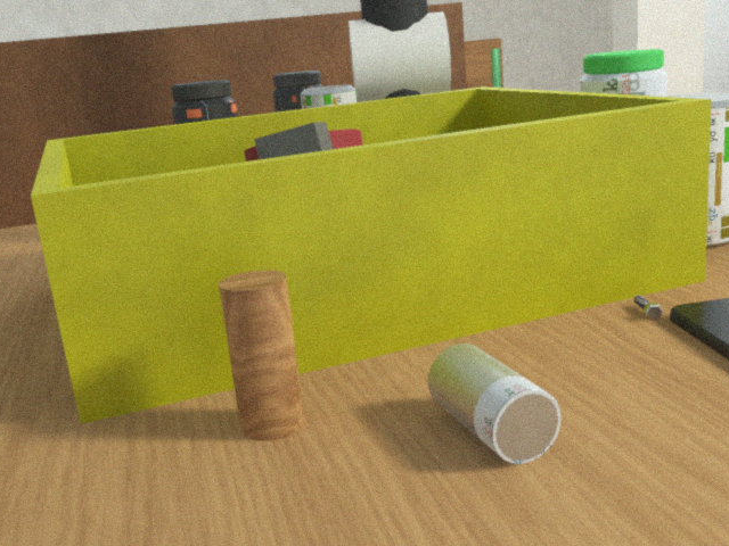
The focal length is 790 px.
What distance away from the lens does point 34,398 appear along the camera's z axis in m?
0.443

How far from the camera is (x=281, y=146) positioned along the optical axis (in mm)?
520

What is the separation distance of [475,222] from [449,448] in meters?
0.155

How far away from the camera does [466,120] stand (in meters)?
0.753

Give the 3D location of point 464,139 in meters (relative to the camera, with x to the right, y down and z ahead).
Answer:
(0.056, -0.075, 0.441)

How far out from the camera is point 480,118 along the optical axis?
0.755m

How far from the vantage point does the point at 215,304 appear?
415 millimetres

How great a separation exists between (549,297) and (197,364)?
217 millimetres

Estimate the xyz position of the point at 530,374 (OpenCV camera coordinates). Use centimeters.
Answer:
(8.7, 5.3, 41.2)

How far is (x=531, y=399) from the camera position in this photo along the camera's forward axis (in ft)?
1.059

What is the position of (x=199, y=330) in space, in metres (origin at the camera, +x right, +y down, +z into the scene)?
(-0.087, 0.030, 0.415)

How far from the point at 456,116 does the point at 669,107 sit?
28.8 centimetres

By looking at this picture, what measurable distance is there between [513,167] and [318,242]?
0.123m

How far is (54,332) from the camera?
0.549 meters

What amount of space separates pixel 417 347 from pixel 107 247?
0.601 ft

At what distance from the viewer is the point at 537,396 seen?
0.323 metres

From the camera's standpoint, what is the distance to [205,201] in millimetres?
400

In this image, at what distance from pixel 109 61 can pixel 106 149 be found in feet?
1.447

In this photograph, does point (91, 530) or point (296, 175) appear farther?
point (296, 175)
